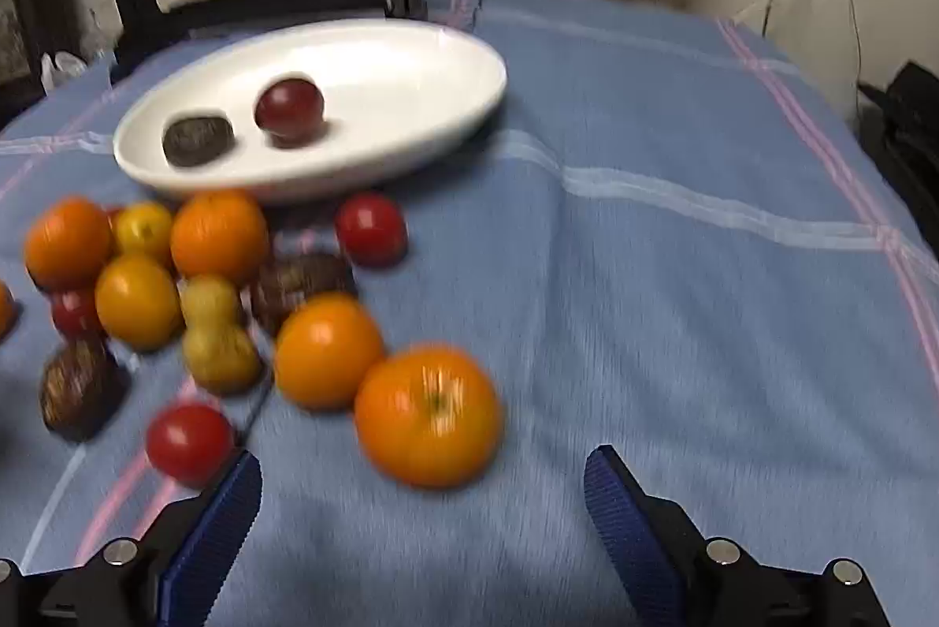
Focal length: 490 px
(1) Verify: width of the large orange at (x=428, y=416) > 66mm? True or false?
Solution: False
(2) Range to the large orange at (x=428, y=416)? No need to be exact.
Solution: The depth is 13cm.
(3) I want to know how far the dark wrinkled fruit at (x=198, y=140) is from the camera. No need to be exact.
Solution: It's roughly 25cm from the lens.
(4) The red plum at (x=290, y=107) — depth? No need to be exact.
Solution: That's 25cm.
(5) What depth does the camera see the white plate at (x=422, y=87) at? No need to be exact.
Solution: It's about 31cm away.
